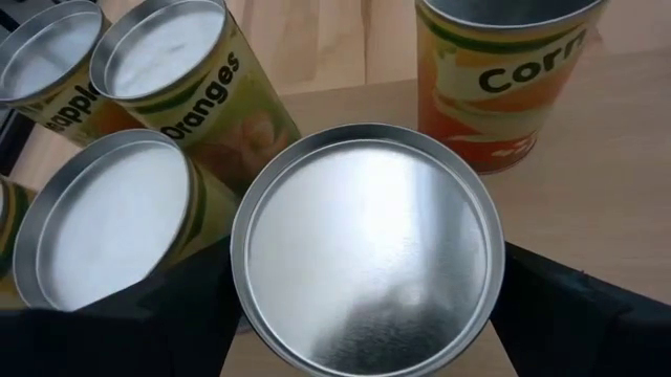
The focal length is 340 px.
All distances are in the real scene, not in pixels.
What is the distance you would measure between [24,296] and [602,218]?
239mm

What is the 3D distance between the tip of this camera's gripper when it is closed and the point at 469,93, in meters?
0.077

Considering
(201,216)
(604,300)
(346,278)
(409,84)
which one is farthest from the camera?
(409,84)

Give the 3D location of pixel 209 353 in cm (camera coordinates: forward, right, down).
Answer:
(7.4, -2.8, 3.6)

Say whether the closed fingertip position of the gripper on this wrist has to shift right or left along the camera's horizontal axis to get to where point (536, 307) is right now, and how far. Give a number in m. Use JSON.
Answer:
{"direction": "right", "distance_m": 0.037}

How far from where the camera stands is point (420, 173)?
0.310 feet

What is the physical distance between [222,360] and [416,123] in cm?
17.9

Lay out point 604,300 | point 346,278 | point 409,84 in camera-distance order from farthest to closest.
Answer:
point 409,84 > point 346,278 > point 604,300

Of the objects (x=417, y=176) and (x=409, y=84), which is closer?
(x=417, y=176)

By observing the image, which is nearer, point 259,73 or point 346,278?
point 346,278

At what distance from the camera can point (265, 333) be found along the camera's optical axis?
0.267 ft

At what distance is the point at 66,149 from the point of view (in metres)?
0.335

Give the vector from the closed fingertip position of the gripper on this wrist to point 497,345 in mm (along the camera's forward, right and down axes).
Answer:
(47, 64, 52)

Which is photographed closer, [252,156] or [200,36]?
[200,36]

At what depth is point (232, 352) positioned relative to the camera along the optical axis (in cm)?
17.9

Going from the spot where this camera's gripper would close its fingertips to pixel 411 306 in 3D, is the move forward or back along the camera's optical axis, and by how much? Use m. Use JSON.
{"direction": "back", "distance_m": 0.028}

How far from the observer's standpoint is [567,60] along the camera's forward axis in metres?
0.122

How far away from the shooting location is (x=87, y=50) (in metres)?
0.154

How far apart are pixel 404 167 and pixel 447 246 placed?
0.025 metres

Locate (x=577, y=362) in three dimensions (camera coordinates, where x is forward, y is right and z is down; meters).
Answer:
(0.069, 0.049, 0.035)

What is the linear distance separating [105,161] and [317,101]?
150 millimetres

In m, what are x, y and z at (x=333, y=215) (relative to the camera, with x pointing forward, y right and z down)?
(0.093, -0.001, 0.006)

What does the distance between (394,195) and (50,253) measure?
112 millimetres

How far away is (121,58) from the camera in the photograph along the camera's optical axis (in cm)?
14.8

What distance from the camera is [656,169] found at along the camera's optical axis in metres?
0.175

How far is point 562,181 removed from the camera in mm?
183
